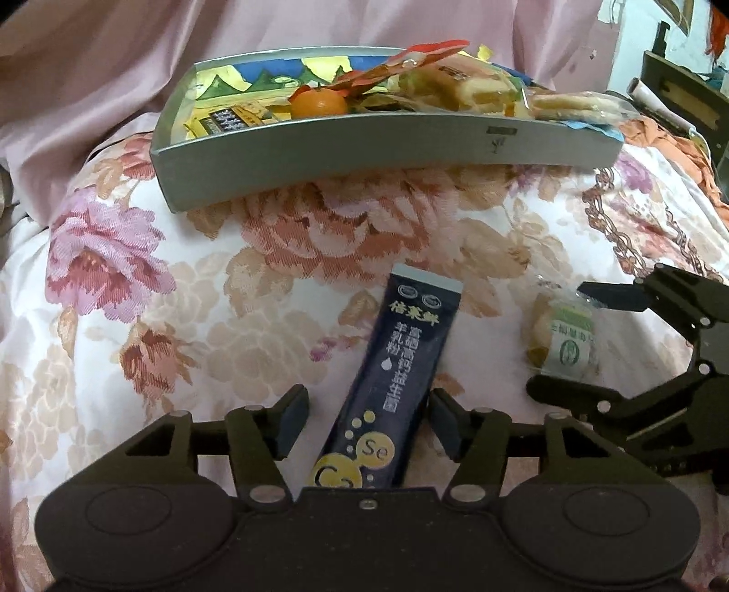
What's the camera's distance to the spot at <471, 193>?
It's about 22.4 centimeters away.
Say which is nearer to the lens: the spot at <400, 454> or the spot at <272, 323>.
That's the spot at <400, 454>.
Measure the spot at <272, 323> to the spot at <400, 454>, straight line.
Roughly 9.5 centimeters in a straight line.
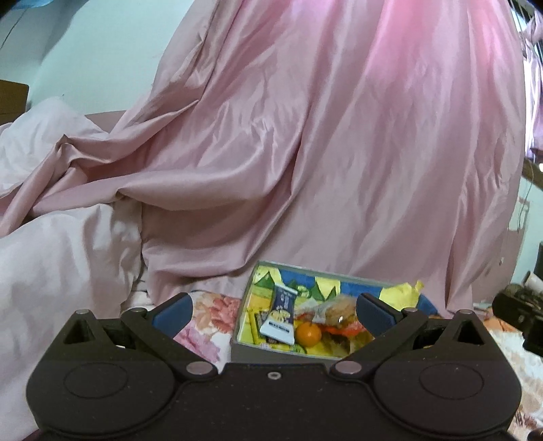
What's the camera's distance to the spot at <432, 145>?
It's about 46.7 centimeters away.
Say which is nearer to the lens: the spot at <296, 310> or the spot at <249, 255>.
That's the spot at <296, 310>.
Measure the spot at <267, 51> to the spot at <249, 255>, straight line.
Roughly 45.6 centimeters in a straight line.
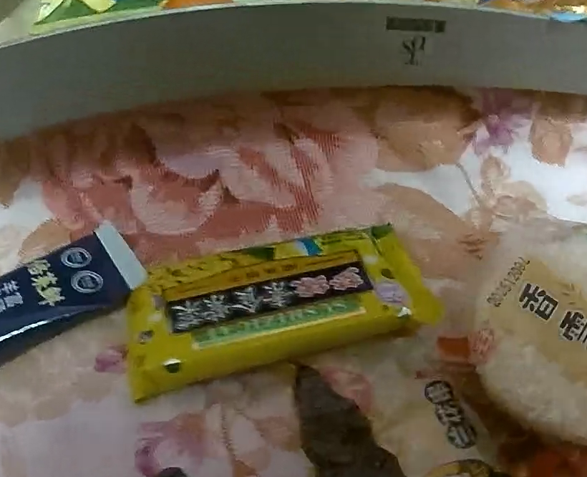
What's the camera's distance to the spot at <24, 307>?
It's about 17.7 centimeters away.
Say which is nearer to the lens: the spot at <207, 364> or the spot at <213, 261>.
That's the spot at <207, 364>.
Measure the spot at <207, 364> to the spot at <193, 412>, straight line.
Roughly 1.6 centimeters in a straight line.
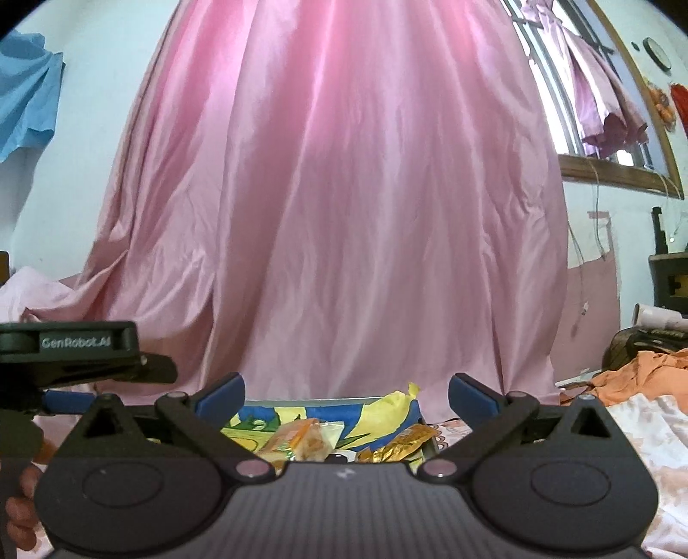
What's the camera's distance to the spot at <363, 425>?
It's about 46.4 centimeters away.
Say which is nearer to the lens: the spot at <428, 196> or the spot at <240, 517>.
That's the spot at <240, 517>.
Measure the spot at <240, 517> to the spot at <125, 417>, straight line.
Roughly 4.7 centimeters in a straight line.
